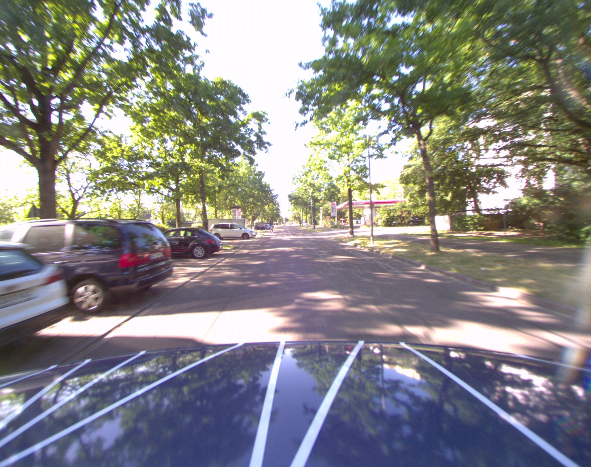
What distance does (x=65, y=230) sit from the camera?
4.15m

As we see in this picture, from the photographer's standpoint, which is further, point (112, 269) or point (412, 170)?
point (412, 170)

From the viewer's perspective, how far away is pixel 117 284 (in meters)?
4.04

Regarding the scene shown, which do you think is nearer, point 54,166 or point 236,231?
point 54,166

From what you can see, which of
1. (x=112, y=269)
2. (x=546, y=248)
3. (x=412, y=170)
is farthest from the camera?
(x=412, y=170)

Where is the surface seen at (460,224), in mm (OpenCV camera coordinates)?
(14767, -816, 21724)

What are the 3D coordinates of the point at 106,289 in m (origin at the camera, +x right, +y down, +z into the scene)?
(-3.38, 1.00, 4.02)

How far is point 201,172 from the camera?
13.0 metres

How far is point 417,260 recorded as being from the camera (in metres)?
9.39

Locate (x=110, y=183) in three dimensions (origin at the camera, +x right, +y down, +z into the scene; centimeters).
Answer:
(-1163, -313, 1385)

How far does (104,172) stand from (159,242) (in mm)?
13882

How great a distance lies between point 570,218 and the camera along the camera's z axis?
12.5 m

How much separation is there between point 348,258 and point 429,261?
3058 millimetres

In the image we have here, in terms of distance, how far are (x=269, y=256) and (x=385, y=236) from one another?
1310cm

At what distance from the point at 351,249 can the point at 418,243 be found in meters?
4.08

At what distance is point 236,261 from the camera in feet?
34.6

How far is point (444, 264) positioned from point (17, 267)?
403 inches

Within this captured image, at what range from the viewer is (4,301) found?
2438mm

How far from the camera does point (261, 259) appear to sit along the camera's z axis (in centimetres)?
1074

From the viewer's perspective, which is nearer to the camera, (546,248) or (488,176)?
(546,248)

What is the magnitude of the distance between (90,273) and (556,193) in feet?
62.9

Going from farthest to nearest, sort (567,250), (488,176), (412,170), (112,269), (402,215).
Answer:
(402,215), (488,176), (412,170), (567,250), (112,269)

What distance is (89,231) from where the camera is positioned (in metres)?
4.16
